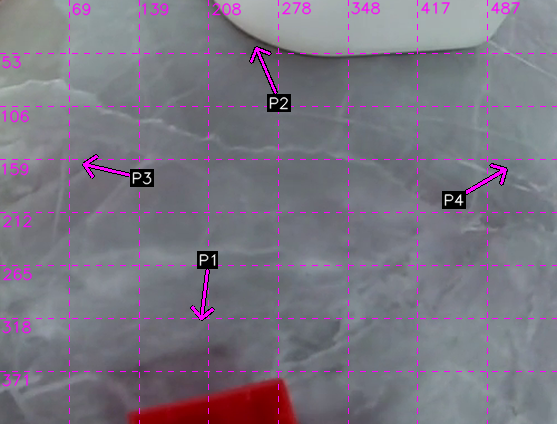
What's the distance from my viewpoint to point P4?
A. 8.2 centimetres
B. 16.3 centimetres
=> B
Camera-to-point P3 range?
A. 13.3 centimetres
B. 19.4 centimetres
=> A
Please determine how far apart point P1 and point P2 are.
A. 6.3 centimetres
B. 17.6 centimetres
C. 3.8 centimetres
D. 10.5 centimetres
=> D
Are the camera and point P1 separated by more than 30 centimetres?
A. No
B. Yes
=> A
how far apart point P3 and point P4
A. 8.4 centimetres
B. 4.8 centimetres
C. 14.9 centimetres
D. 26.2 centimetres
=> C
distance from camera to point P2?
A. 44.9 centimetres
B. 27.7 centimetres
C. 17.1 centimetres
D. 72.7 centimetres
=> C
